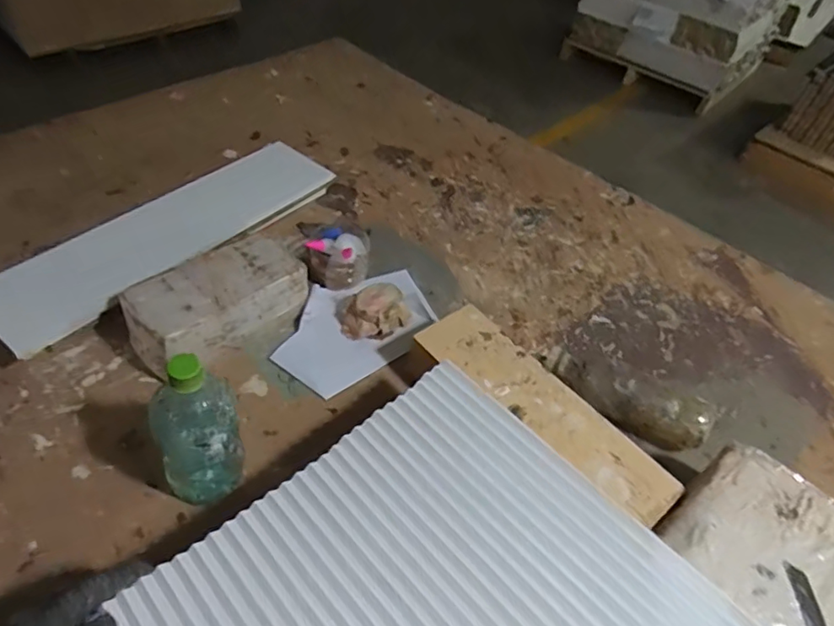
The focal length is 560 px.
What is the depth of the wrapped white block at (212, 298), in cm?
76.6
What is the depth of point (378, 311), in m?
0.784
